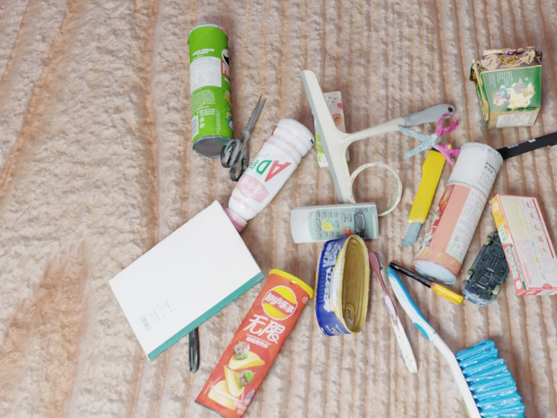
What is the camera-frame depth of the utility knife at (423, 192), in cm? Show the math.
Edge pixels: (438, 151), (406, 247)
Physical size parallel to the image plane ≈ 16.0 cm
Size in pixels = √((438 − 406)² + (247 − 151)²) = 101 px
Focal length ≈ 710 px
Distance from the camera = focal length × physical size ÷ size in pixels = 710 × 16.0 ÷ 101 = 112.5 cm
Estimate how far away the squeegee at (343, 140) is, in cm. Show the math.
Edge pixels: (311, 112), (454, 112)
Physical size parallel to the image plane ≈ 23.1 cm
Size in pixels = 454 − 311 = 143 px
Distance from the camera = focal length × physical size ÷ size in pixels = 710 × 23.1 ÷ 143 = 114.7 cm
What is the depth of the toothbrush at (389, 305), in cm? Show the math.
Edge pixels: (371, 251), (414, 373)
Physical size parallel to the image plane ≈ 18.8 cm
Size in pixels = √((414 − 371)² + (373 − 251)²) = 129 px
Distance from the camera = focal length × physical size ÷ size in pixels = 710 × 18.8 ÷ 129 = 103.5 cm
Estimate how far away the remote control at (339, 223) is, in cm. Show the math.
Edge pixels: (290, 225), (378, 220)
Physical size parallel to the image plane ≈ 13.5 cm
Size in pixels = √((378 − 290)² + (225 − 220)²) = 88 px
Distance from the camera = focal length × physical size ÷ size in pixels = 710 × 13.5 ÷ 88 = 108.9 cm
